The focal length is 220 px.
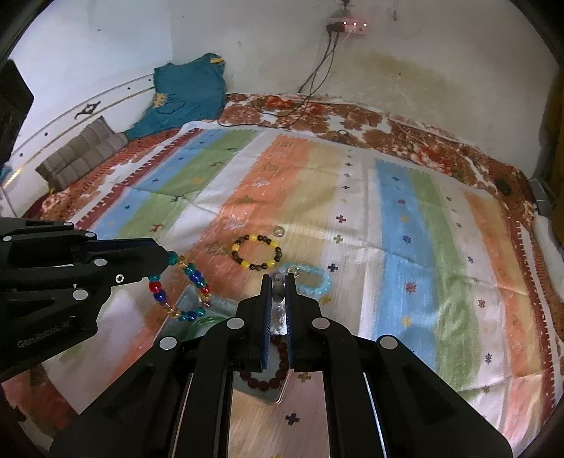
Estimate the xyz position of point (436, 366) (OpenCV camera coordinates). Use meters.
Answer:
(0.218, 0.192, 0.200)

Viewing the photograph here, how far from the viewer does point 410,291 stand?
0.945ft

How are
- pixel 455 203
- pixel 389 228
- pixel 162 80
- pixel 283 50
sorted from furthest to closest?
pixel 162 80 > pixel 283 50 > pixel 455 203 > pixel 389 228

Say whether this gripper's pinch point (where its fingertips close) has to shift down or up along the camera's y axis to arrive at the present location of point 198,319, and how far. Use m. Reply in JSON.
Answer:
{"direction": "down", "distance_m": 0.077}

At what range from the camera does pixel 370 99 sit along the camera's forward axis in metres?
0.742

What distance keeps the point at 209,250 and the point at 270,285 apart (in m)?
0.249

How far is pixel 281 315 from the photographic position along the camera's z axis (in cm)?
11.5

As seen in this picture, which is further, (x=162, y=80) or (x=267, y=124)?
(x=162, y=80)

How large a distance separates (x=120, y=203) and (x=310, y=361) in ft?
1.743

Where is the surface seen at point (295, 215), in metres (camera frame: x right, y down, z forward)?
(0.026, -0.028, 0.396)

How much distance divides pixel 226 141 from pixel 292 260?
458 mm

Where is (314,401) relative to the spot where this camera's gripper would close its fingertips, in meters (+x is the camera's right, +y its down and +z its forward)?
(0.036, 0.152, 0.053)

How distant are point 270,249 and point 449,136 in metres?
0.923

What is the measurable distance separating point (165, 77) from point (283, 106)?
0.658 metres

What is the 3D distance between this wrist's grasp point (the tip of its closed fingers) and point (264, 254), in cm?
21.1

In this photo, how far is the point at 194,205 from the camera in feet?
1.319

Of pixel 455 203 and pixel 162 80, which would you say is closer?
pixel 455 203

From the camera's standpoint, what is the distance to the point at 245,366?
0.064 metres

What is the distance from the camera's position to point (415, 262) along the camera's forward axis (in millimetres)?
327

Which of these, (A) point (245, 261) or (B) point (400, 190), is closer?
(A) point (245, 261)

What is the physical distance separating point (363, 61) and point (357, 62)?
3.0cm

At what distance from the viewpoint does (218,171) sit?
1.606ft

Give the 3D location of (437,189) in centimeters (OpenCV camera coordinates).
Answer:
(45.5, -12.0, 50.6)

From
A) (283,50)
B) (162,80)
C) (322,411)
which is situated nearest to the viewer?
(322,411)

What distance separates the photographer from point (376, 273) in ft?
1.014

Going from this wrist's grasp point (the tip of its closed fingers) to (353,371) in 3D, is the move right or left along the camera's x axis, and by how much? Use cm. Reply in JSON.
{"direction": "right", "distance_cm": 2.0}

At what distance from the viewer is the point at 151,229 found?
35.6 centimetres
